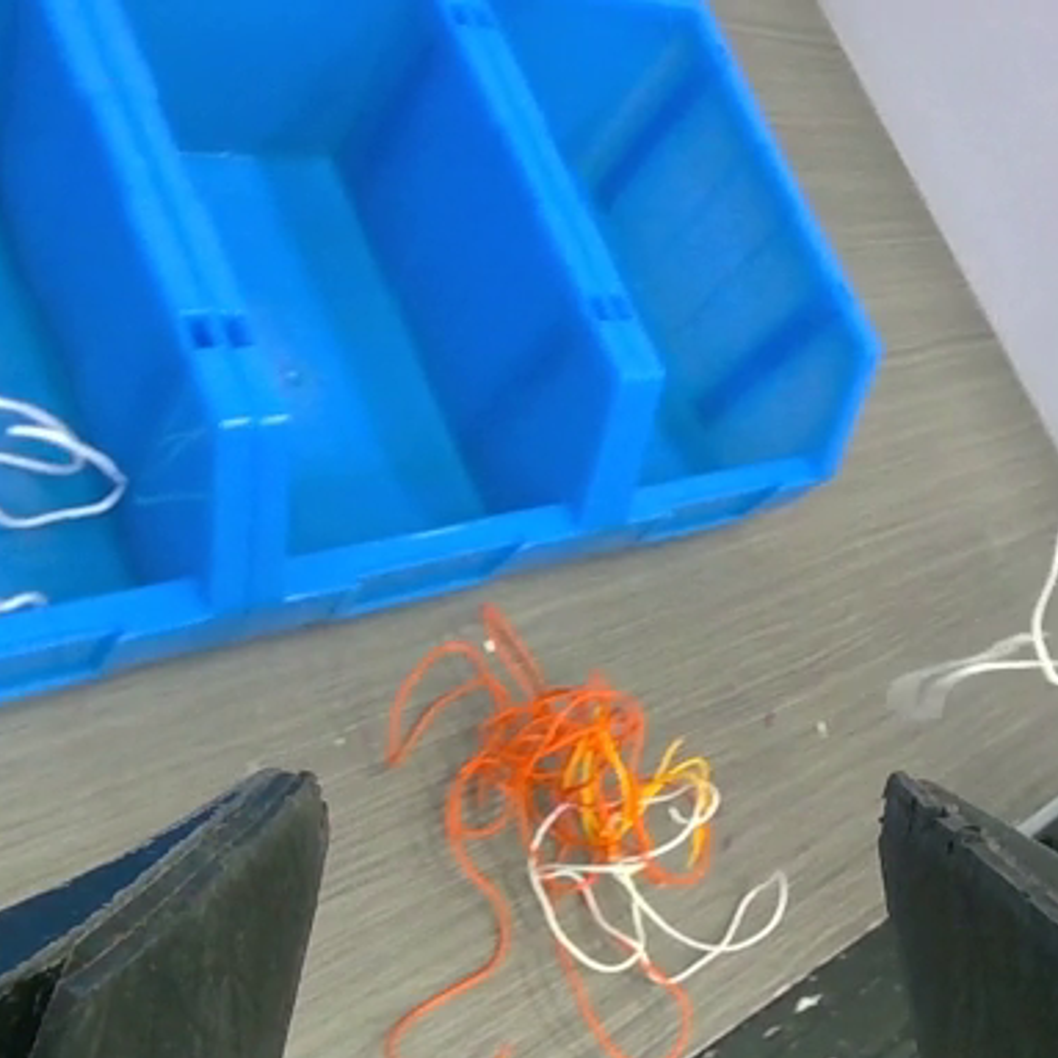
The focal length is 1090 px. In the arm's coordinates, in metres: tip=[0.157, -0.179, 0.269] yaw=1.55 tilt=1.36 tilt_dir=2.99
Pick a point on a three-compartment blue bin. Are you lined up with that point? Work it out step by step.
Three-compartment blue bin: at (421, 296)
Spot straight below the gripper: (190, 1019)
Gap right in the image: about 0.043 m
Gap up in the image: about 0.304 m
Image right, in the arm's axes = (cos(yaw), sin(yaw)) = (cos(1.55), sin(1.55)) = (0.021, 1.000)
Image up, in the arm's axes = (-sin(yaw), cos(yaw)) = (-1.000, 0.021)
Move = gap right * image right + gap up * image up = 0.043 * (0.021, 1.000) + 0.304 * (-1.000, 0.021) = (-0.303, 0.049) m
Goal = tip + move = (0.157, -0.179) + (-0.303, 0.049) = (-0.146, -0.130) m
Length of the move = sqrt((-0.303)^2 + 0.049^2) = 0.307 m
Lined up (within 0.02 m)? 0.307 >= 0.02, so no
